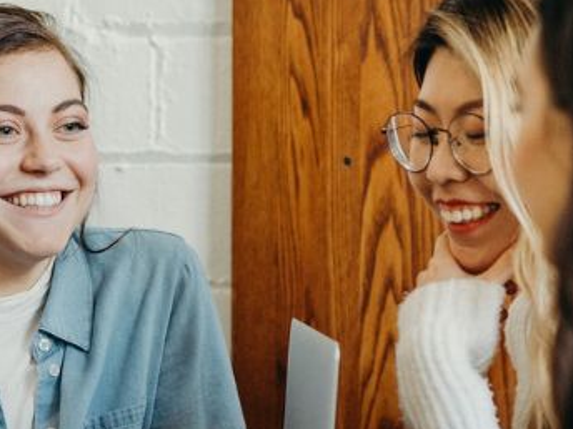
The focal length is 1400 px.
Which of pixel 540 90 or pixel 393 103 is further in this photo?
pixel 393 103

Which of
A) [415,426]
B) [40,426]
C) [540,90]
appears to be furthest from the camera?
[40,426]

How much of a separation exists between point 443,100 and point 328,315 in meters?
0.40

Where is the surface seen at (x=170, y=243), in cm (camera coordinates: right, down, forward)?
(-14, 4, 169)

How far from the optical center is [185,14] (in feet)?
5.86

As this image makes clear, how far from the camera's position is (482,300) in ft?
4.55

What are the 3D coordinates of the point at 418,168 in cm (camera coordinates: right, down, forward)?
(14, -5, 152)

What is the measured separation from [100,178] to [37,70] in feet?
0.77

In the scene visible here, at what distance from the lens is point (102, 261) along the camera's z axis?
5.51 ft

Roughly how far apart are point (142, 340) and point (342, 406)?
0.95 feet

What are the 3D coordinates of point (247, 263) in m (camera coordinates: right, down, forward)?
(-0.05, 0.06, 1.77)

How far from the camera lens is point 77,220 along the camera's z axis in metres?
1.64

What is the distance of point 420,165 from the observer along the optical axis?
1.52 meters

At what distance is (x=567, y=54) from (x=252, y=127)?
3.13 ft

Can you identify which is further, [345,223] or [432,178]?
[345,223]

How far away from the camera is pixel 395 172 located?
1.75 metres

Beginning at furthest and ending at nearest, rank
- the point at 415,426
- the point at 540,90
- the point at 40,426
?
the point at 40,426
the point at 415,426
the point at 540,90

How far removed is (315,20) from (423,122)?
11.7 inches

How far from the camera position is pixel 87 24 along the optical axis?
1.80 m

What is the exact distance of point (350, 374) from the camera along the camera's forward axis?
1772mm

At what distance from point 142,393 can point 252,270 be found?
0.77 feet

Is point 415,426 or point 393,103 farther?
point 393,103

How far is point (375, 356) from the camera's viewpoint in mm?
1767
